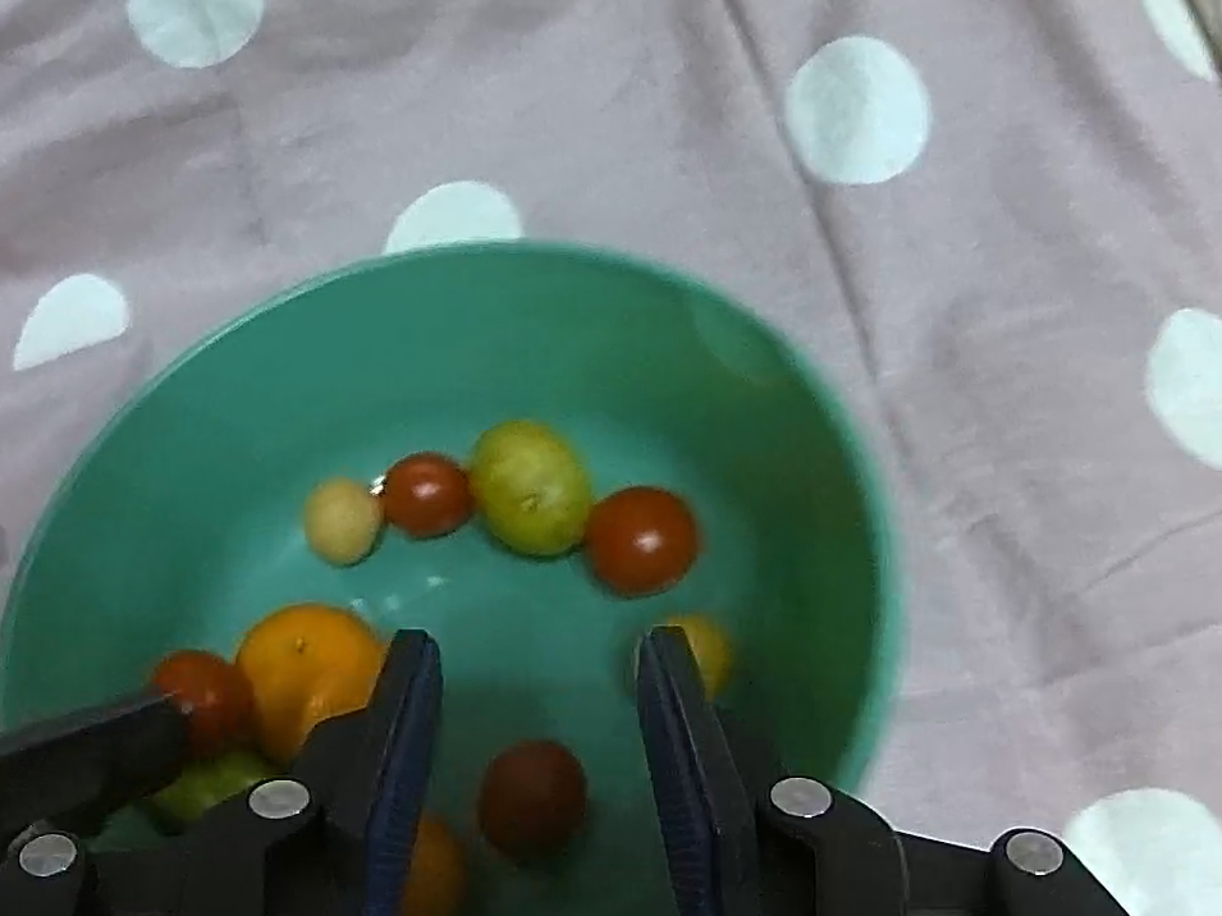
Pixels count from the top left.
Question: Suppose a light puff of air blows the small red tomato at (639, 531) slightly toward the camera's left. Do the small red tomato at (639, 531) and the pale round fruit at (341, 520) end up closer together or further apart?
Answer: closer together

Question: With x increasing to the right across the image, is the x-coordinate of the darker red tomato at (213, 692) less than that of the small red tomato at (639, 531)?
Answer: yes

Question: Which of the pale round fruit at (341, 520) or the darker red tomato at (213, 692) survives longer if the picture is cropped downward from its top?
Answer: the darker red tomato

